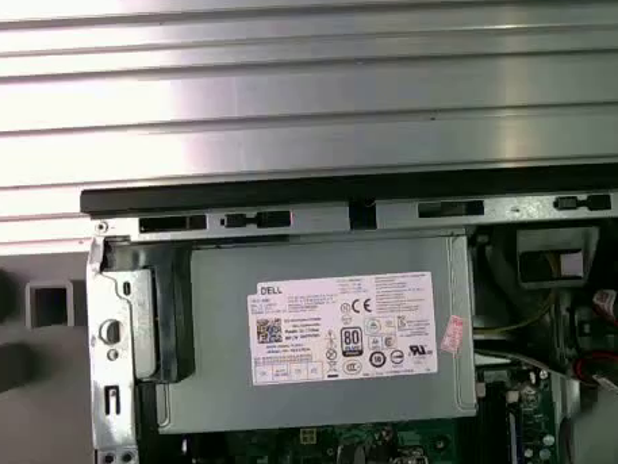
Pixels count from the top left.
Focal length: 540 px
1. Could you figure out which of point <22, 306> and point <272, 407> is farther away? Reply in plain English.
It would be point <22, 306>.
2. What distance separates the power supply at pixel <222, 392> from the camera? Roughly is fine. Reply in plain English.
About 22 cm from the camera.
3. Work out how far the white label at pixel <346, 329> is from the camera's viewpoint. Roughly is fine. Reply in plain English.
Maybe 22 cm.
4. Compute the depth of the pink sticker at pixel <453, 333> in camera coordinates. Roughly is fine. Reply in plain English.
It's about 22 cm away.
5. I need to know which of point <14, 194> and point <203, 319> is farther from the camera. Reply in plain English.
Point <14, 194> is deeper.
6. the depth at point <187, 429>? Roughly is fine. Reply in plain English.
The camera is 22 cm from point <187, 429>.
